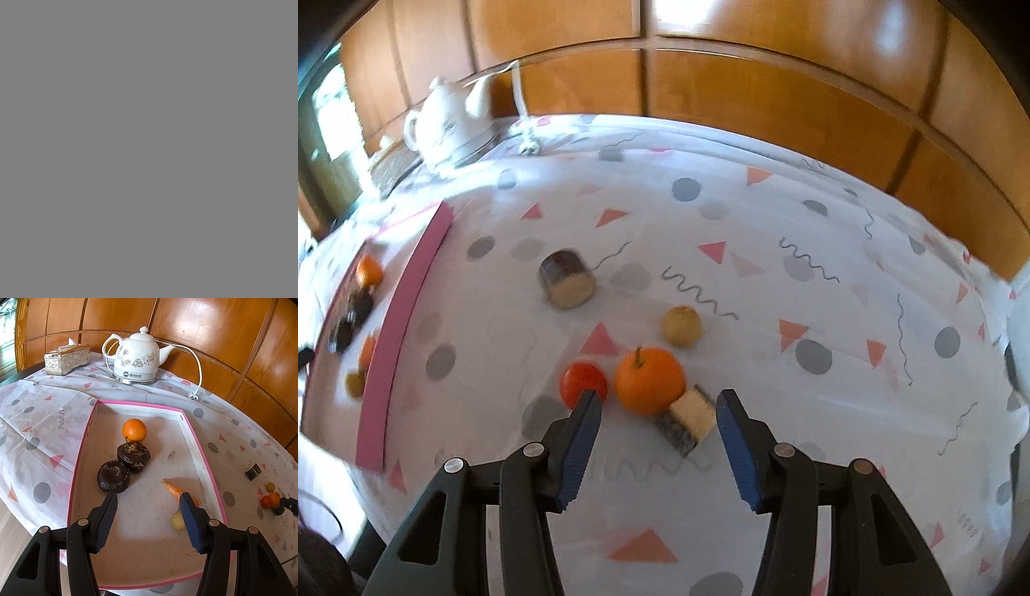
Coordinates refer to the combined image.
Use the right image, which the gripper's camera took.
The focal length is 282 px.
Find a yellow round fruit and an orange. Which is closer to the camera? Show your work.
Yellow round fruit: at (680, 326), depth ≈ 17.5 cm
Orange: at (648, 380), depth ≈ 14.0 cm
Comparison: 14.0 < 17.5
Closer to the camera: orange
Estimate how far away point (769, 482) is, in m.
0.065
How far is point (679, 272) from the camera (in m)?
0.220
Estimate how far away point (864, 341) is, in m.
0.187
